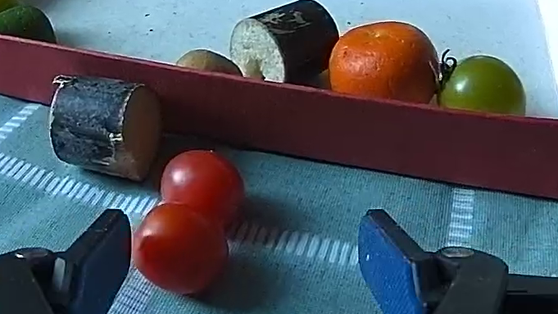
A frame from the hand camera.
**Question:** After a 180-degree roll of the camera about its lens axis, is the red cherry tomato near (180, 252) pictured to the left or right of the green tomato near (486, 86)? Answer in JSON.
**Answer:** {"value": "right"}

**Question:** If the photo were rotated 180 degrees, which side of the green tomato near (486, 86) would the red cherry tomato near (180, 252) be on, left or right? Answer in JSON.
**Answer:** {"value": "right"}

